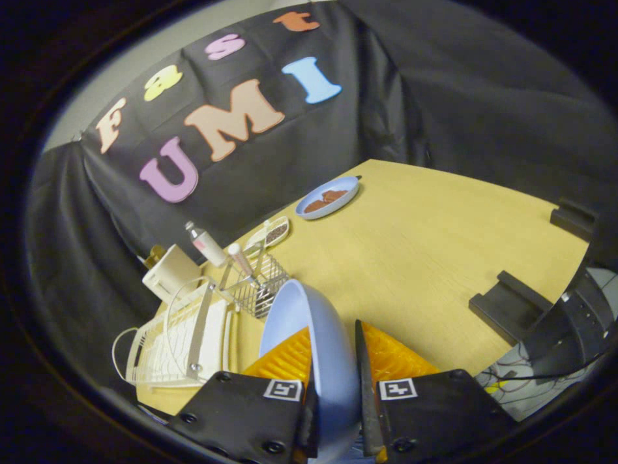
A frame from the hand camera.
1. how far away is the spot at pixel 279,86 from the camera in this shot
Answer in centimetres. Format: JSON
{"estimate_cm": 71.3}
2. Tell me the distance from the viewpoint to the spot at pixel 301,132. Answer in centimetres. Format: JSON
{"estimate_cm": 82.2}
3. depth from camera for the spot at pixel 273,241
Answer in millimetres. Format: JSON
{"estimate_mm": 569}
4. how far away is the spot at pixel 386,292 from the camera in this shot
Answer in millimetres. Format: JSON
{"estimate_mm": 259}
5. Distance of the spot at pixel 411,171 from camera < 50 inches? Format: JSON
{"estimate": true}
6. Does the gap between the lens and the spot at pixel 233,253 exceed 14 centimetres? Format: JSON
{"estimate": true}
